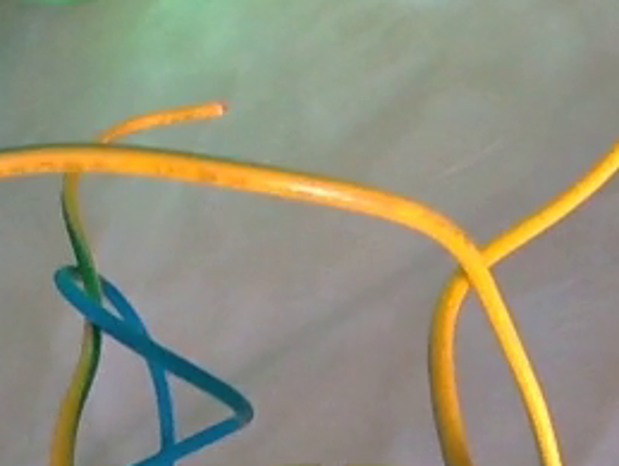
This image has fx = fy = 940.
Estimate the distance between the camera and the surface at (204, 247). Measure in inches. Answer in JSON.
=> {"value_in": 6.9}
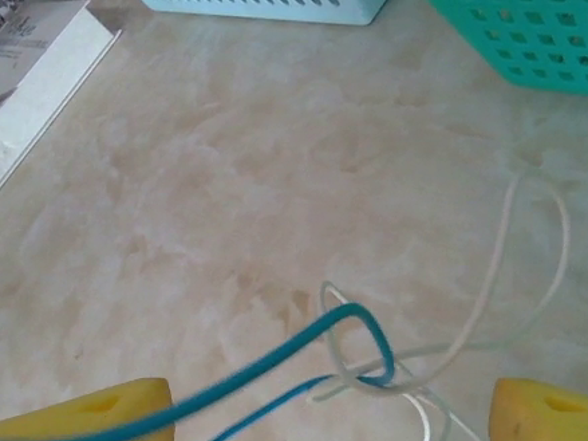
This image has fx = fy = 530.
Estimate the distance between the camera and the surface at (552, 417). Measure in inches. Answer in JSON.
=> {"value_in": 2.9}
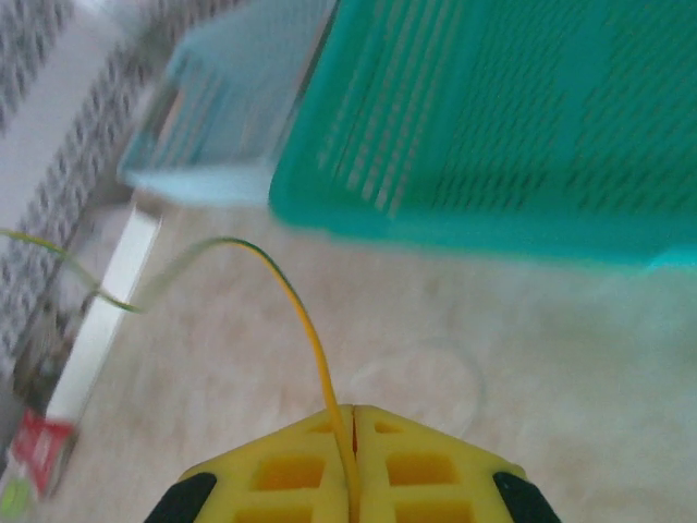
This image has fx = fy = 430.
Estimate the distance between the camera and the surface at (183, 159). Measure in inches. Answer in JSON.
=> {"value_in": 21.9}
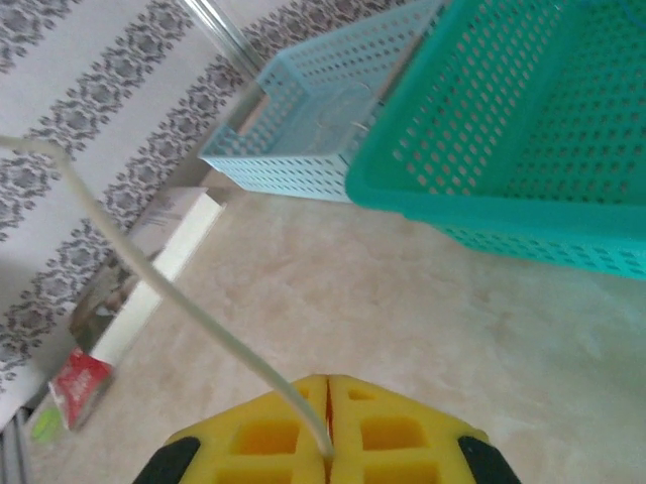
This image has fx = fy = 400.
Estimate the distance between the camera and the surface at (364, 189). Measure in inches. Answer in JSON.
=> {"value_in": 9.3}
